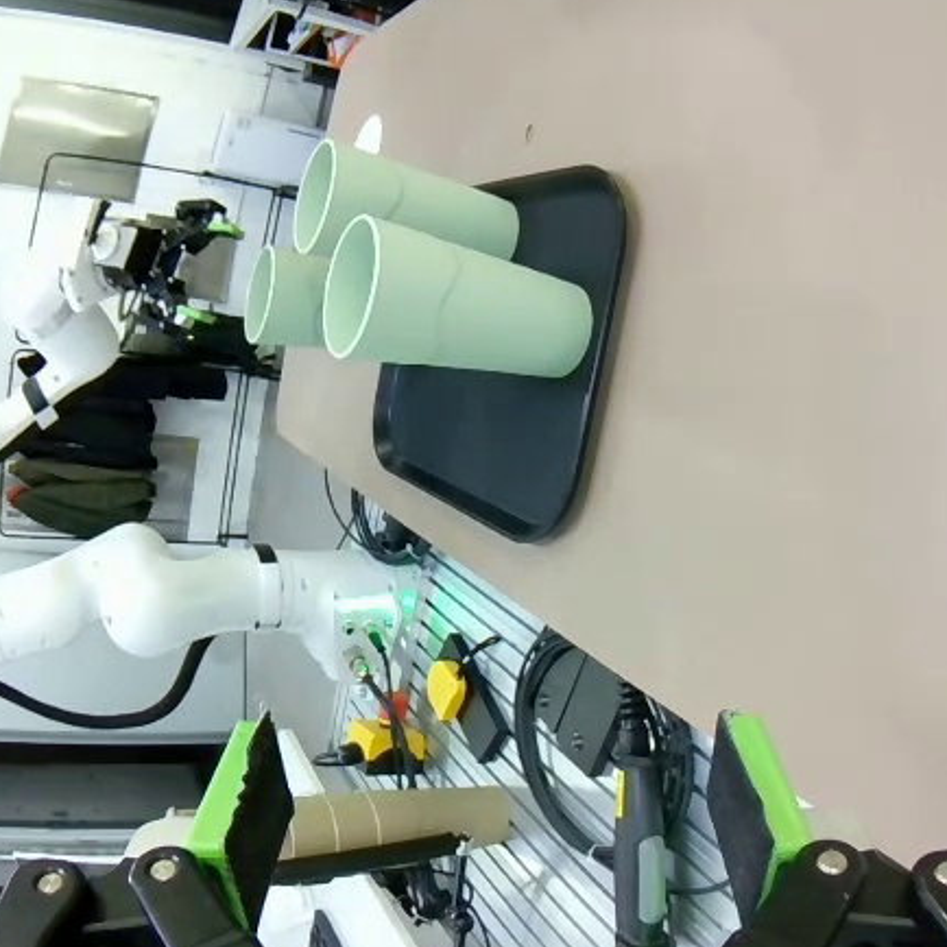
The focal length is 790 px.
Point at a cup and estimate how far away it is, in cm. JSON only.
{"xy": [413, 295], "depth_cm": 43.2}
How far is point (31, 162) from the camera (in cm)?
335.2
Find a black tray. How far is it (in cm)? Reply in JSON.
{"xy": [496, 446], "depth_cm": 60.5}
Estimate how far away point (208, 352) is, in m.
3.923
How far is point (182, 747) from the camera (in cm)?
506.5
